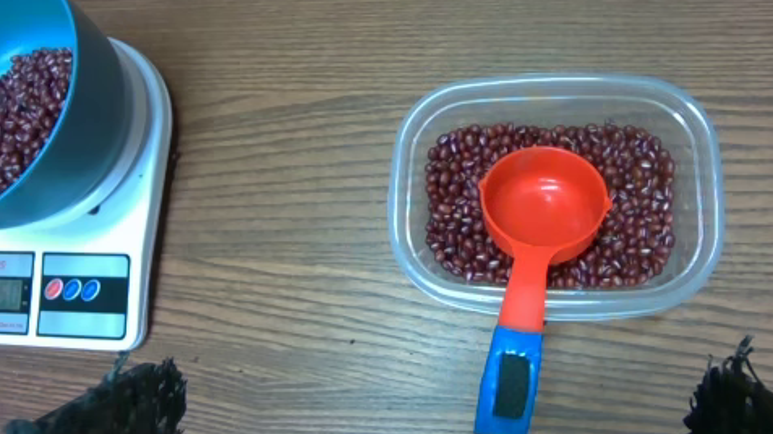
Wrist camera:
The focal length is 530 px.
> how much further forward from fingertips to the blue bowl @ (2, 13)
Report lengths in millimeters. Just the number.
293
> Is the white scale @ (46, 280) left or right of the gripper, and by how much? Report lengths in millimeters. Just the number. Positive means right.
-271
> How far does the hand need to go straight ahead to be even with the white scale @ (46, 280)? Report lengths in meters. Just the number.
0.225
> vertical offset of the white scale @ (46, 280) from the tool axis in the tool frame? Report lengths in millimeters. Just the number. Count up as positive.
-126
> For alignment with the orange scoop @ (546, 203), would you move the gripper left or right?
right
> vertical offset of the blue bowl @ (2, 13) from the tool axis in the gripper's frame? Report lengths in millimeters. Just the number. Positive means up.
40
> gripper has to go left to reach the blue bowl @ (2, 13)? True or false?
True.
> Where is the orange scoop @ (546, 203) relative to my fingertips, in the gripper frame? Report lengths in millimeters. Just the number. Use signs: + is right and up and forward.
[57, -53, 196]
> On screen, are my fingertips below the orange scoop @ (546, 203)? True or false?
True.
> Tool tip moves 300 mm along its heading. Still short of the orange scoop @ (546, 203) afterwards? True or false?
False.
